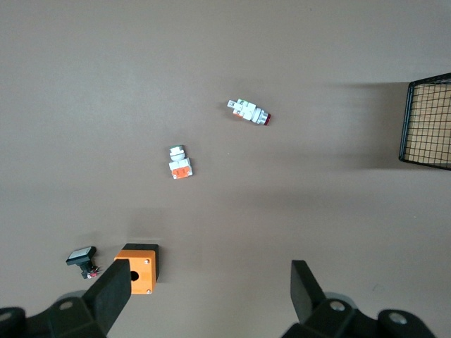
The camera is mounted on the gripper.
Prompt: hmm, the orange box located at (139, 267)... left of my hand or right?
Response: Left.

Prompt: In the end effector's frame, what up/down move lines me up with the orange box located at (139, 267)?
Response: 0.151 meters down.

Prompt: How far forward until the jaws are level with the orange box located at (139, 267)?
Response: 0.345 meters.

